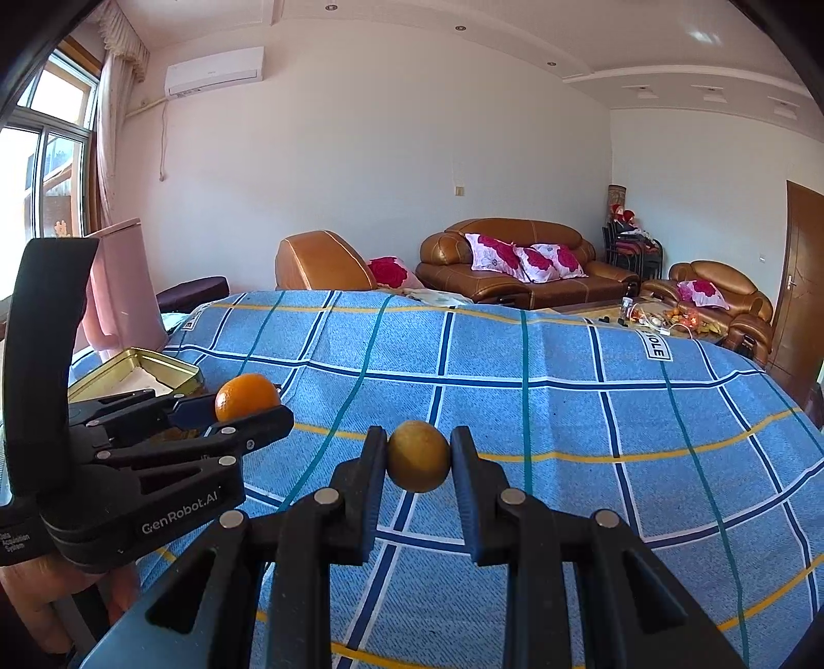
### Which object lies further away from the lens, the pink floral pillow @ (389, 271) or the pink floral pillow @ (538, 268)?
the pink floral pillow @ (538, 268)

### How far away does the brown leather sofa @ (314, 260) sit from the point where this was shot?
about 49.0 inches

